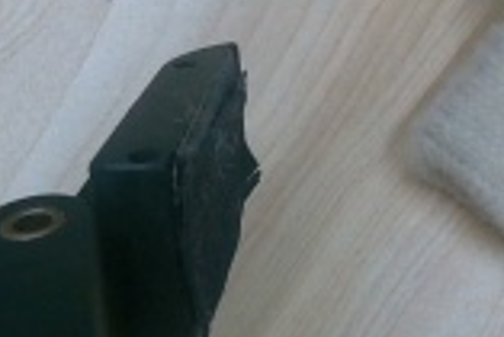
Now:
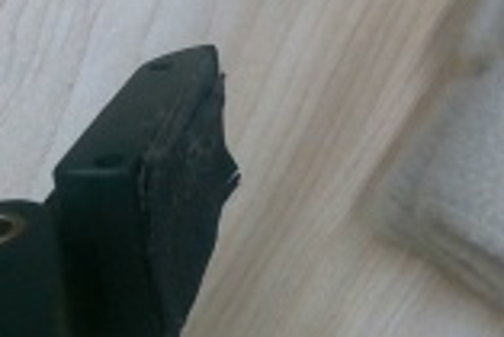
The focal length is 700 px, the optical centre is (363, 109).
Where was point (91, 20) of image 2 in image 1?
out of view
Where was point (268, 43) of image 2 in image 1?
out of view
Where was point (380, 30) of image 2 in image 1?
out of view
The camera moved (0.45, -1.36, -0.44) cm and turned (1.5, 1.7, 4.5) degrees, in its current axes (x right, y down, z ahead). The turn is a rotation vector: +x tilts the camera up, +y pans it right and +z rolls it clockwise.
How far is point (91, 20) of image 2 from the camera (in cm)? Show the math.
Match in image 1: out of view, so can't triangulate
Estimated depth ≈ 20.6 cm
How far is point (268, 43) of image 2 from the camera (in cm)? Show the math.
Match in image 1: out of view, so can't triangulate
Estimated depth ≈ 21.2 cm
